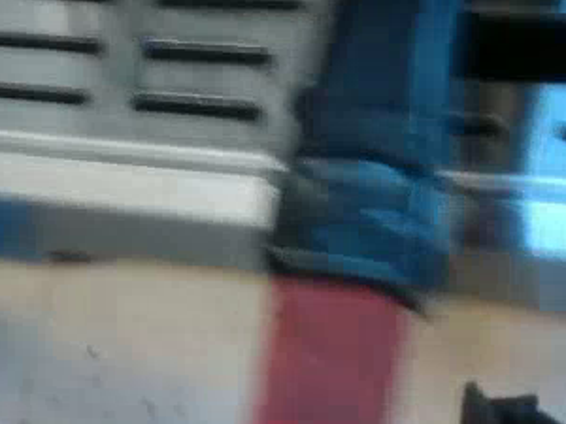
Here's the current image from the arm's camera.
What is the Euclidean distance between point (189, 238) and point (323, 411) (mm)? Just the number. 144
In this image, which is closer: point (189, 238) or point (302, 358)? point (302, 358)
Please report the distance between the lens and point (121, 381). I need it in mm. Just the number. 339
Give me the range from the camera to point (421, 208). I need it in mm. Just the number. 175
Estimate how far from the lens point (148, 164) is. I need it in mm. Just the number. 301
Along the viewing direction, how far away is point (61, 151) (mm)? Just the number. 307
